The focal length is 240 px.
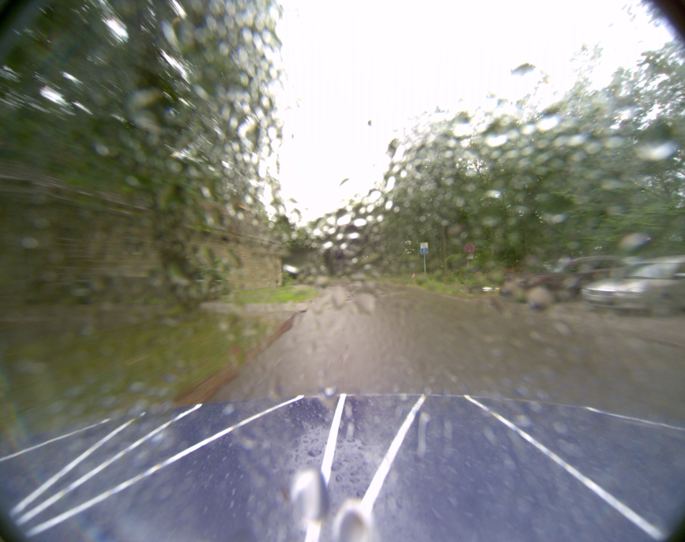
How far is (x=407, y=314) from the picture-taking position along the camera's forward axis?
895 centimetres

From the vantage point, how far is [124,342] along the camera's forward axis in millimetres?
4879

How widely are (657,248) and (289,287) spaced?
30.6 m

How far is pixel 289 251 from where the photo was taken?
6688cm

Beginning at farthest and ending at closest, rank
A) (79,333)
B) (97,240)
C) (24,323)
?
1. (97,240)
2. (24,323)
3. (79,333)

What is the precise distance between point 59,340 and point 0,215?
6713 mm

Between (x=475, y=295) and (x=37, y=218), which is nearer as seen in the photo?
(x=37, y=218)

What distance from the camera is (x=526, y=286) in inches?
368

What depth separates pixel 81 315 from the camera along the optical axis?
805cm

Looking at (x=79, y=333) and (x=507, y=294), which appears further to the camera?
(x=507, y=294)

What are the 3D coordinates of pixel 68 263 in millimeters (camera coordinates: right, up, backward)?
(-10615, 397, -9284)

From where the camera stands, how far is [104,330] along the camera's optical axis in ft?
20.7

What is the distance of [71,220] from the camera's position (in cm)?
940

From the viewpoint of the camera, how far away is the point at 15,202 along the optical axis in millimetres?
8007

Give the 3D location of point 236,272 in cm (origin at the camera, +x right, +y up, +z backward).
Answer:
(-738, 9, -1649)

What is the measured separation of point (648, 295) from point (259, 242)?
23505mm

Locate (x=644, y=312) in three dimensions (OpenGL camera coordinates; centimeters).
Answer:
(791, -101, -634)

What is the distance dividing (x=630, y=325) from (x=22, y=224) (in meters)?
19.0

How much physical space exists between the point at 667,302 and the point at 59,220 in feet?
64.5

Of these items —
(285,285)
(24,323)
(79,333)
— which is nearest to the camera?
(79,333)

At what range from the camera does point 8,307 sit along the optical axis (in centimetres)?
814

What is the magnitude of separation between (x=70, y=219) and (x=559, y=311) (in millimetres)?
18683

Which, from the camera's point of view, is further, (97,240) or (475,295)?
(475,295)
